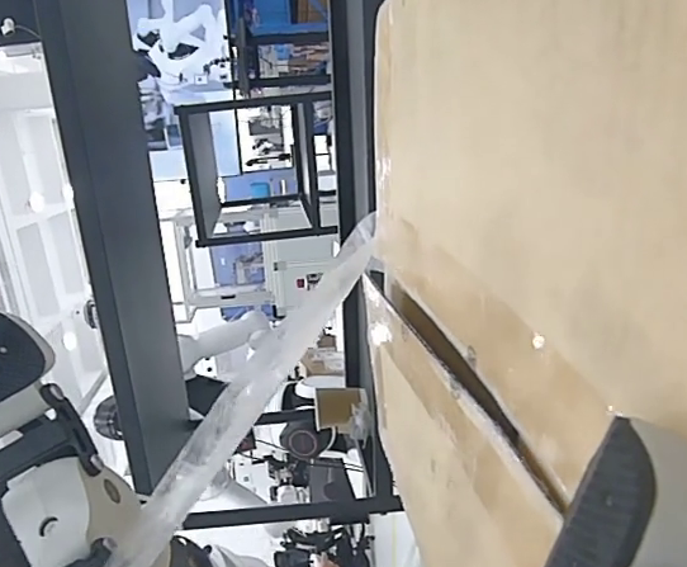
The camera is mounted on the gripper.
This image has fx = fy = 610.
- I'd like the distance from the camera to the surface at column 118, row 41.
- About 88.9 cm.
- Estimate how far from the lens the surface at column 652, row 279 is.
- That's 10.1 cm.
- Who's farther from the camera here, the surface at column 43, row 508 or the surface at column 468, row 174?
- The surface at column 43, row 508, I'd say.
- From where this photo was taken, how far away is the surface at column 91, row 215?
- Roughly 71.6 cm from the viewpoint.
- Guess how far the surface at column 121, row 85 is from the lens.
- Around 86.8 cm.
